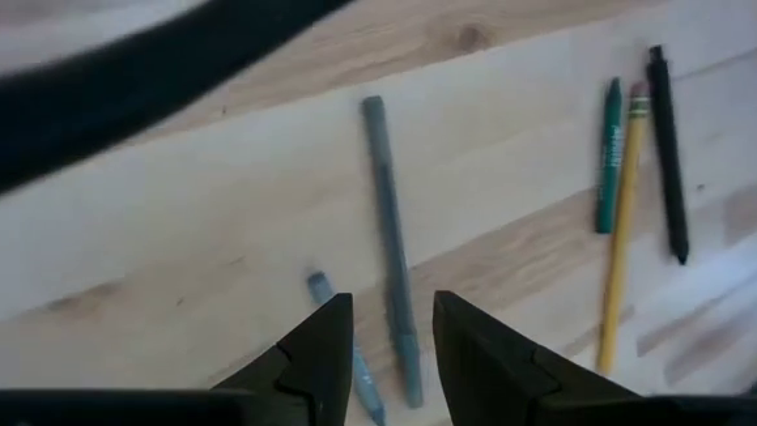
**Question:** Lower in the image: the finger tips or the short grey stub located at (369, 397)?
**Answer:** The short grey stub located at (369, 397)

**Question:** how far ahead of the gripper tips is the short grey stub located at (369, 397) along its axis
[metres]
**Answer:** ~0.070 m

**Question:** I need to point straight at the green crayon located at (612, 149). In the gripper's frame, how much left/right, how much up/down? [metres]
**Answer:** Right by 0.133 m, up by 0.022 m

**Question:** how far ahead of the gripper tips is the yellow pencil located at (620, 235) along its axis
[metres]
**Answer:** ~0.147 m

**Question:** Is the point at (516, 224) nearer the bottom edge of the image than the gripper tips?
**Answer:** No

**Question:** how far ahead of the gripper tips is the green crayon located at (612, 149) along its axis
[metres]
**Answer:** ~0.144 m

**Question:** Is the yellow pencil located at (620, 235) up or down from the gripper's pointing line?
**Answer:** Down

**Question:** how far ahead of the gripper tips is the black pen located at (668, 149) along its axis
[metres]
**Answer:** ~0.164 m

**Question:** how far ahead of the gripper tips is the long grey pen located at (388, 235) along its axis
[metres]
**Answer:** ~0.089 m

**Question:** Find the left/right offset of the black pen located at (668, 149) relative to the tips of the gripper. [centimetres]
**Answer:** Right by 17.9 cm

